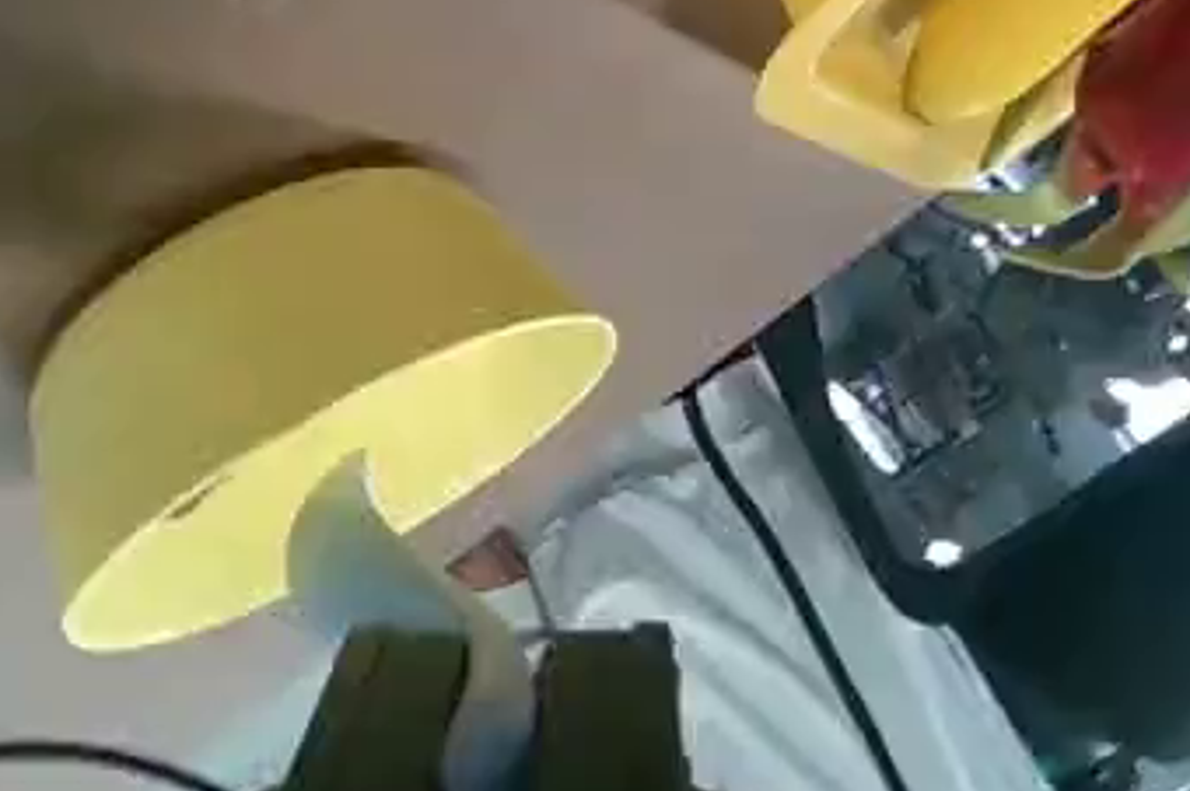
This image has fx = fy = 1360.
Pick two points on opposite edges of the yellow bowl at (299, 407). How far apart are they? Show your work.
Physical size ≈ 9.7 cm
Edge pixels: (46, 519), (531, 252)
Size in pixels = √((531 − 46)² + (519 − 252)²) = 554 px
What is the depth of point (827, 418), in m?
1.16
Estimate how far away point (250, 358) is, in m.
0.22
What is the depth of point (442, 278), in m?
0.23
